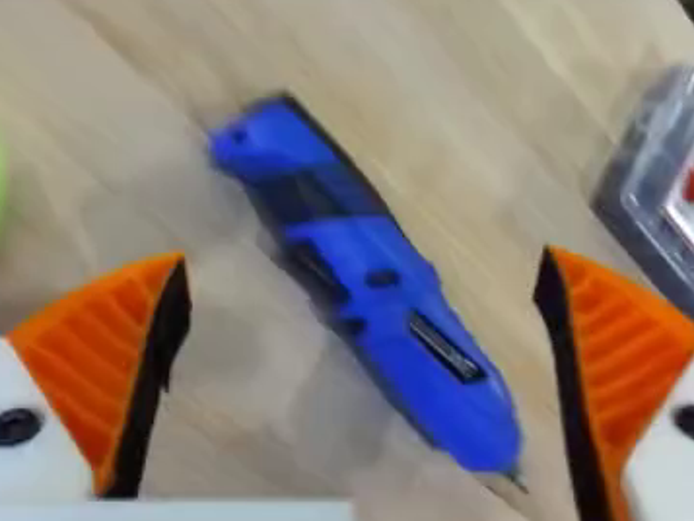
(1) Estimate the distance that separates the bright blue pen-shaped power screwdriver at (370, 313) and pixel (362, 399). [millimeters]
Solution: ~69 mm.
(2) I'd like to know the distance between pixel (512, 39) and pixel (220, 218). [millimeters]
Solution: ~211 mm.
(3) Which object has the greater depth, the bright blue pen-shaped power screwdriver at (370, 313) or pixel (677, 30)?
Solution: Pixel (677, 30).
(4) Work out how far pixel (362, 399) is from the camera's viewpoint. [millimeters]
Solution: ~343 mm.
